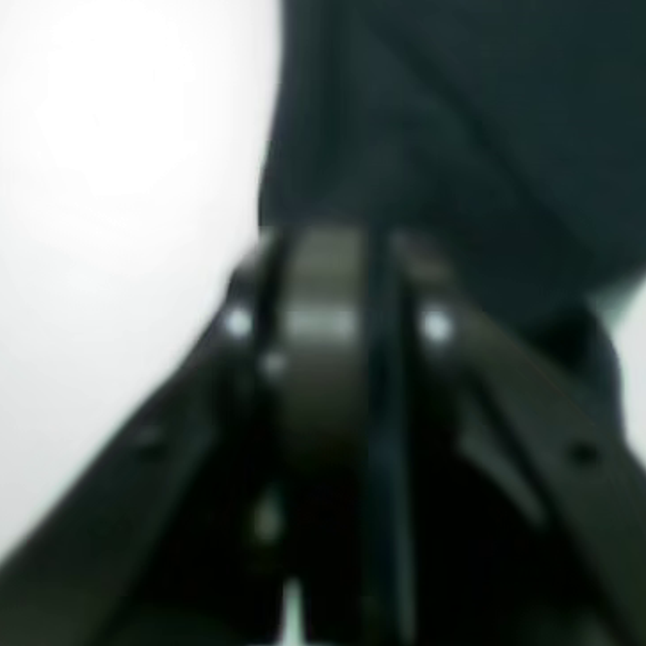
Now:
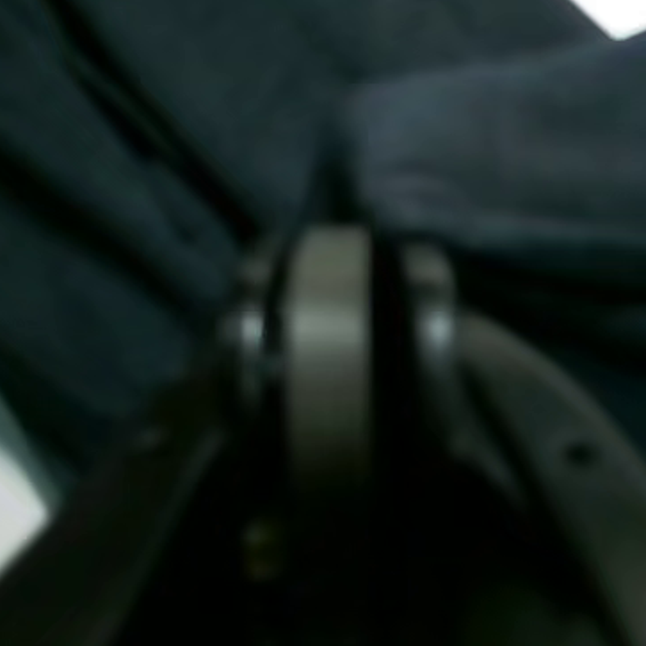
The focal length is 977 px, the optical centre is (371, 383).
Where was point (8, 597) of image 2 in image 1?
on the gripper
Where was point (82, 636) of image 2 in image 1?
on the gripper
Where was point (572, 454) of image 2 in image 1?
on the gripper
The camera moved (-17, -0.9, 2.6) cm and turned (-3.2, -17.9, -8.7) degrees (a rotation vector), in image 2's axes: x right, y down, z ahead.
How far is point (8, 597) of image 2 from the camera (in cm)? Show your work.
Same point in image 1: it moves with the camera, so can't triangulate
Depth ≈ 6.8 cm
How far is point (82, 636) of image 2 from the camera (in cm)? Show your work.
Same point in image 1: it moves with the camera, so can't triangulate
Depth ≈ 6.4 cm
